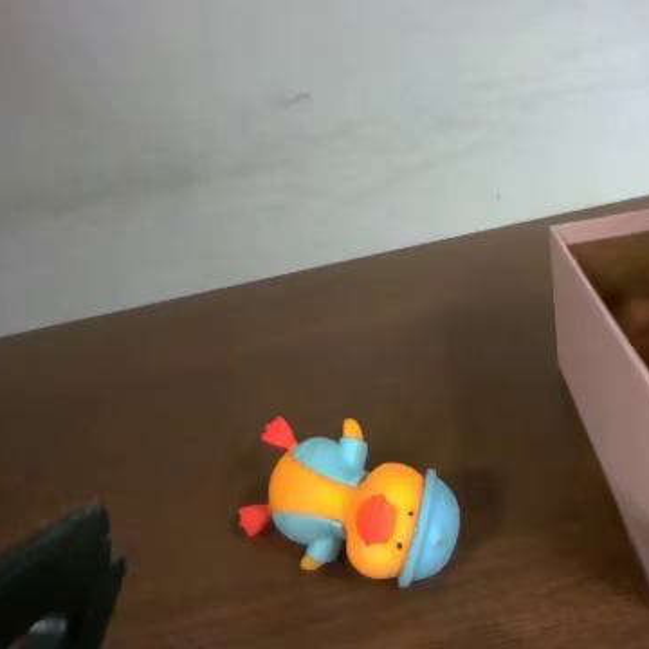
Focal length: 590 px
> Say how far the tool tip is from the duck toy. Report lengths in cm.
17.2cm
